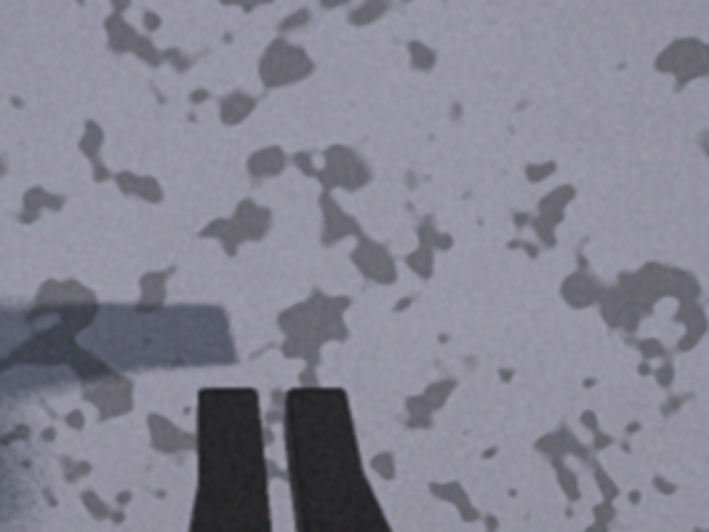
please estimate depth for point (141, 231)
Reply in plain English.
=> From where the picture was taken, point (141, 231) is about 4.7 inches away.
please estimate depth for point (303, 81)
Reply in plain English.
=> From where the picture was taken, point (303, 81) is about 4.7 inches away.
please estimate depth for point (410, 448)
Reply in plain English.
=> From where the picture was taken, point (410, 448) is about 5.2 inches away.
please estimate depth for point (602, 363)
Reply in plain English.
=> From where the picture was taken, point (602, 363) is about 5.2 inches away.
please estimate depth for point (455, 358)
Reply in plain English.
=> From where the picture was taken, point (455, 358) is about 5.1 inches away.
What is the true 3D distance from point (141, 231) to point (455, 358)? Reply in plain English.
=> The real-world distance between point (141, 231) and point (455, 358) is approximately 1.6 inches.
